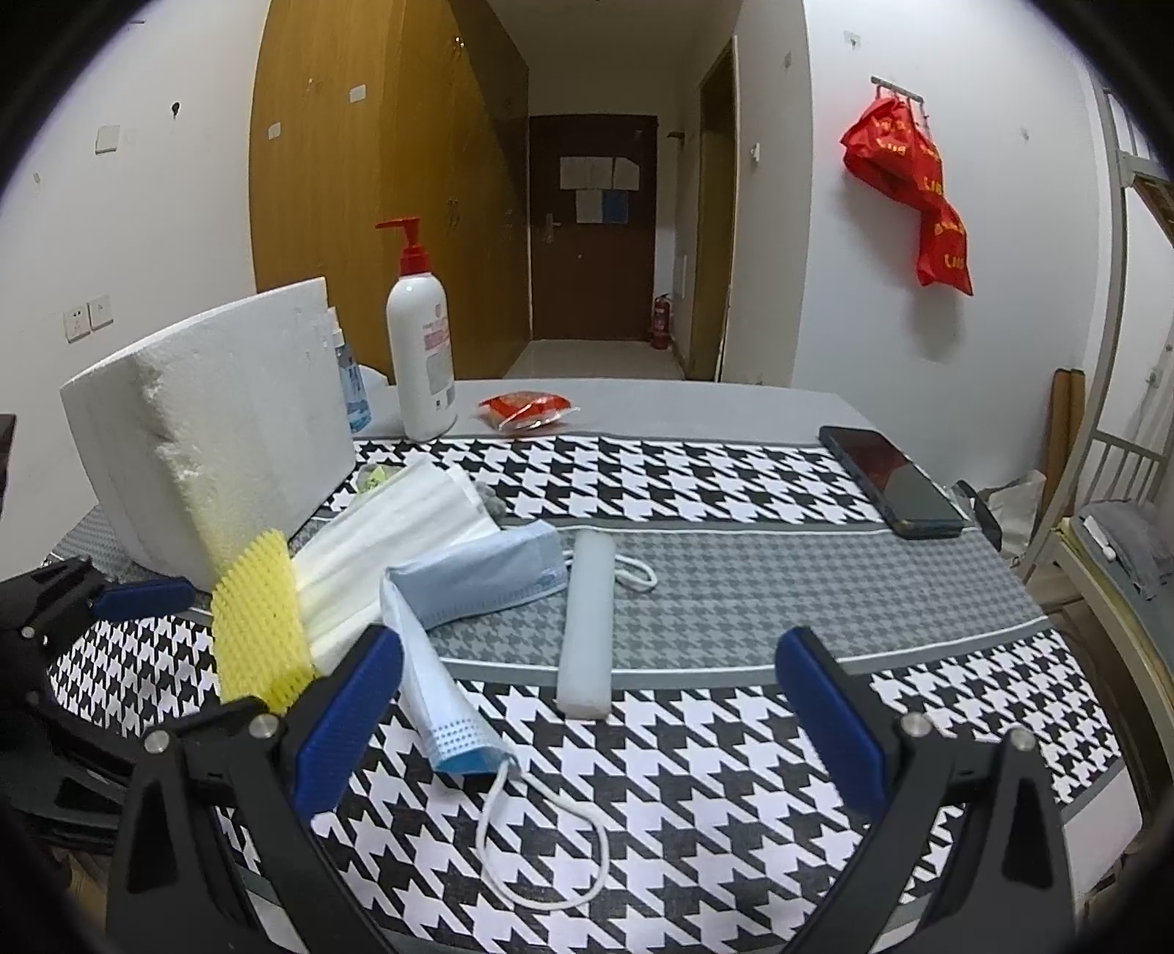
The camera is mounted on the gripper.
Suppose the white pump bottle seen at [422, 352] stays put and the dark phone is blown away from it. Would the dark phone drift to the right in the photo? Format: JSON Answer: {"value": "yes"}
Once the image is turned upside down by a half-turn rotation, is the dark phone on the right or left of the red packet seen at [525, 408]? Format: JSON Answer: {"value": "left"}
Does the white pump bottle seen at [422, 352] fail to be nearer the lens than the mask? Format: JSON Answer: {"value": "yes"}
